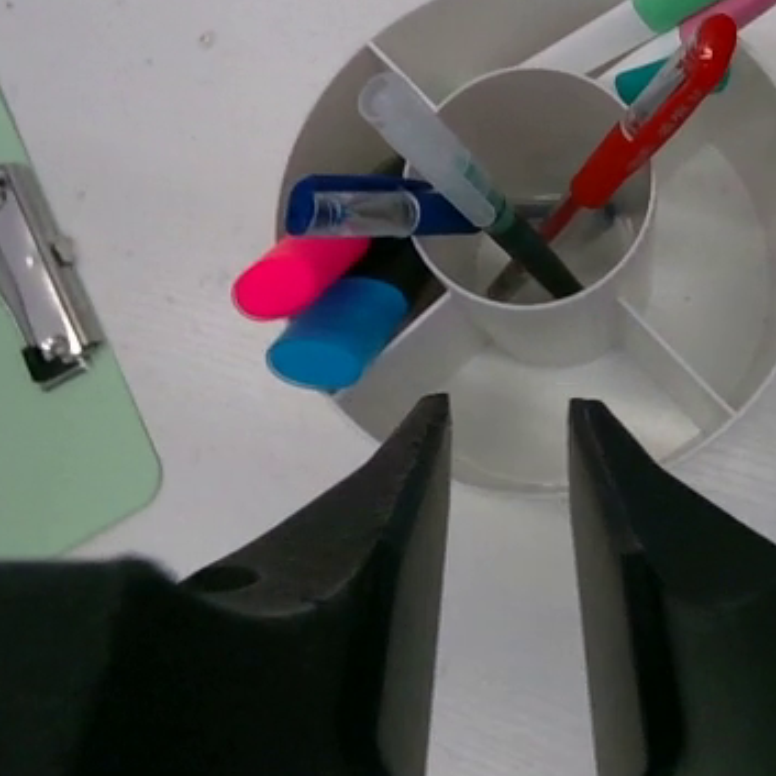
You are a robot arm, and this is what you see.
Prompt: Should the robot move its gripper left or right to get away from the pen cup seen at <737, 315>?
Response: Left.

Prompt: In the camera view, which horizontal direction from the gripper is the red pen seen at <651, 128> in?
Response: Right.

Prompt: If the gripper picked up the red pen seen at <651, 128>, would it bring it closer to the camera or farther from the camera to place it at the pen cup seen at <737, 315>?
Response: Farther.

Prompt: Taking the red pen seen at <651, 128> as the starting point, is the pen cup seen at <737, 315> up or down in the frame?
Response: Down.

